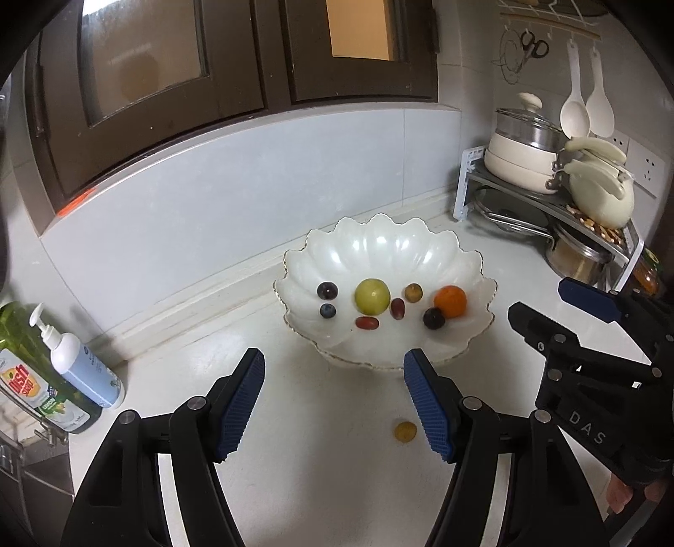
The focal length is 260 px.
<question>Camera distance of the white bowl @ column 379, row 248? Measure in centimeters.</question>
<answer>42.1 cm</answer>
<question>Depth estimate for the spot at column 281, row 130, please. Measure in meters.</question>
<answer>0.289 m</answer>
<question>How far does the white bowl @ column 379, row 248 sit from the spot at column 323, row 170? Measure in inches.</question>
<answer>6.1 in</answer>
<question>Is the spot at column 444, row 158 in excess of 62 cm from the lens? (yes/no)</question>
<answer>No</answer>
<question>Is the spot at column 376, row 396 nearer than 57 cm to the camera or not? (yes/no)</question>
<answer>Yes</answer>
